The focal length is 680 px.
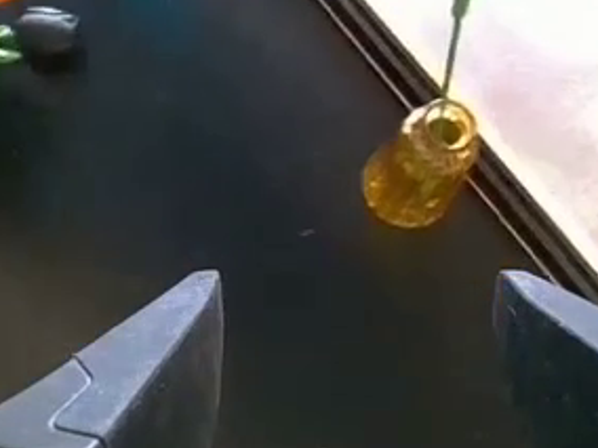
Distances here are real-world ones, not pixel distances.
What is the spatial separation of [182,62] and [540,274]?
317mm

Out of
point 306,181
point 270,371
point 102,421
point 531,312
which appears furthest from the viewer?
point 306,181

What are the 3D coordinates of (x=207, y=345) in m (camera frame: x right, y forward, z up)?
(-0.012, 0.092, -0.016)

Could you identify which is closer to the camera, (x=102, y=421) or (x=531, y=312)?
(x=102, y=421)

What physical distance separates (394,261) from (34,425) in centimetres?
44.6

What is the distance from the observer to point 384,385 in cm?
46.7

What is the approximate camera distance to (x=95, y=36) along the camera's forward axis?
53.0 cm

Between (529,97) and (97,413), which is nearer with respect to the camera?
(97,413)

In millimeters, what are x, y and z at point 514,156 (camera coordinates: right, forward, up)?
(168, 527, 53)

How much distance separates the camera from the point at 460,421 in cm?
46.5

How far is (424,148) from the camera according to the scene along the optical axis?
1.391ft

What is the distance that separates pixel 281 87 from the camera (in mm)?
533

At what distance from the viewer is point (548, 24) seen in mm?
1672

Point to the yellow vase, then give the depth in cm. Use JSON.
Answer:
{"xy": [422, 169], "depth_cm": 43.3}

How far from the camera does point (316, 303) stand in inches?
18.89

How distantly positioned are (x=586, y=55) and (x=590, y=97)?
0.119m

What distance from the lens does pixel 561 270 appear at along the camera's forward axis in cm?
49.9

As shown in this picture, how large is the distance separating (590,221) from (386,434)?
121.4cm
